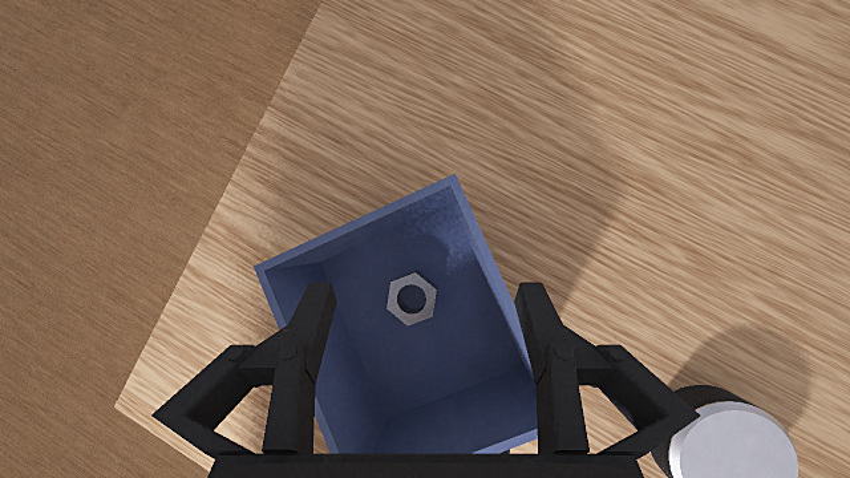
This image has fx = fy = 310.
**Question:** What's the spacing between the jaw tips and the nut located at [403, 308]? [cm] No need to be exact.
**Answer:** My estimate: 15 centimeters.

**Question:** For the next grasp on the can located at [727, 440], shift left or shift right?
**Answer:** For the can located at [727, 440], it's right.

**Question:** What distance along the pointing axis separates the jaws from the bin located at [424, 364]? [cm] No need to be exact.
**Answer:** 6 centimeters forward.

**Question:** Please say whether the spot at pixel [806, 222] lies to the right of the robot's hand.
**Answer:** yes

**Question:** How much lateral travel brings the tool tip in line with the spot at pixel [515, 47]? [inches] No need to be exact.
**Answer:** 3 inches to the right to line up with the spot at pixel [515, 47].

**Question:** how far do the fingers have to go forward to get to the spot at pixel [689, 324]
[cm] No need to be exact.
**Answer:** 7 centimeters forward.

